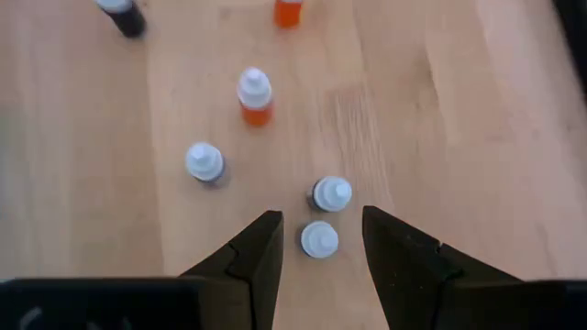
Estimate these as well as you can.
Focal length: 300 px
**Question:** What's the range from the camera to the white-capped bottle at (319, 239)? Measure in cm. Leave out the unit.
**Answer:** 13.9

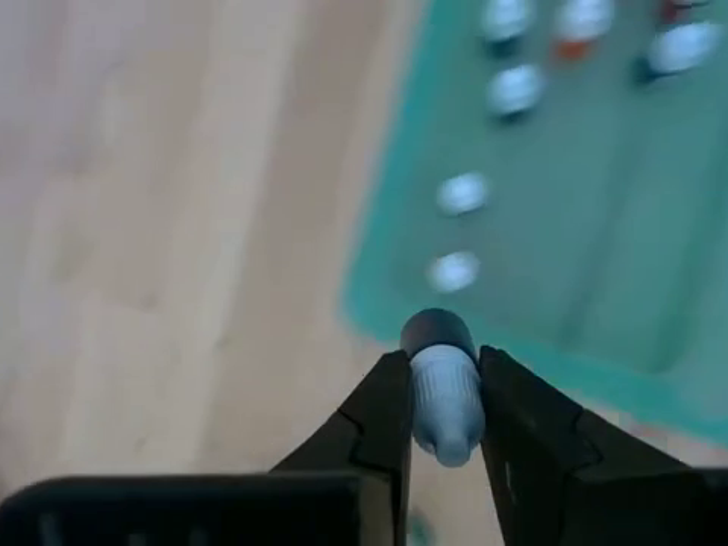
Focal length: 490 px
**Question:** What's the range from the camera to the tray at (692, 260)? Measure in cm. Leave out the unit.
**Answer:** 25.3

